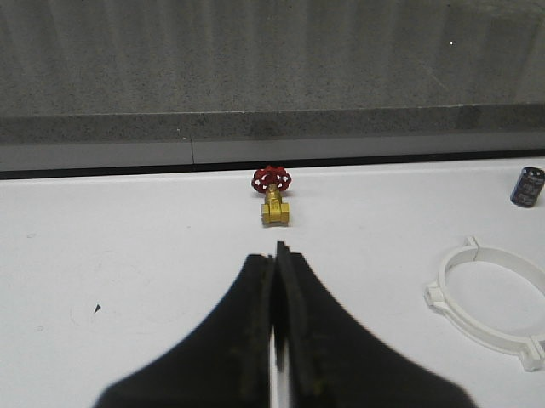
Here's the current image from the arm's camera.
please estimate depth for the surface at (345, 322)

~82 mm

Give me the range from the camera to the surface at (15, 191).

~562 mm

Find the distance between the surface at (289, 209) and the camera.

~506 mm

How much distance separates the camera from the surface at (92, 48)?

~707 mm

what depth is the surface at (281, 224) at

~515 mm

